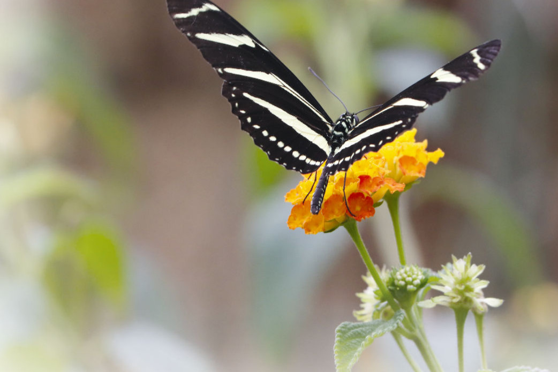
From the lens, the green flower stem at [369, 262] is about 147 millimetres away.
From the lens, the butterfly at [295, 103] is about 202 millimetres away.
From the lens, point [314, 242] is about 269 millimetres away.
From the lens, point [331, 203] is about 155 millimetres away.
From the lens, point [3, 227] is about 255 millimetres away.
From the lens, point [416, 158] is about 161 millimetres away.
